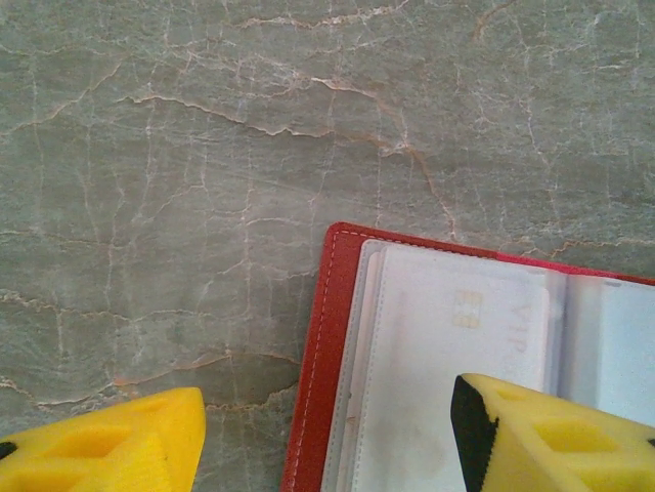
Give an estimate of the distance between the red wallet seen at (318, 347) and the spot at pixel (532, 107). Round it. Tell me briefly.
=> Estimated: 12 centimetres.
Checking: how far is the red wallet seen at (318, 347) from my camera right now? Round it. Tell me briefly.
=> Its depth is about 13 centimetres.
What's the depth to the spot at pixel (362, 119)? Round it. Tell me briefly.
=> About 14 centimetres from the camera.
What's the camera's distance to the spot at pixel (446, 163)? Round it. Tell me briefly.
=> About 14 centimetres.
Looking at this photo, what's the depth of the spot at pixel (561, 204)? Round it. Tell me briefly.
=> About 14 centimetres.
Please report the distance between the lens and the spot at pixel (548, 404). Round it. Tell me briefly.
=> I'd say 7 centimetres.
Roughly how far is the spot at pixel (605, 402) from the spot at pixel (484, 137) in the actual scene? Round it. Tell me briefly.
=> Best guess: 9 centimetres.
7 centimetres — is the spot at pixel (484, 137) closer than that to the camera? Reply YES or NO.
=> NO
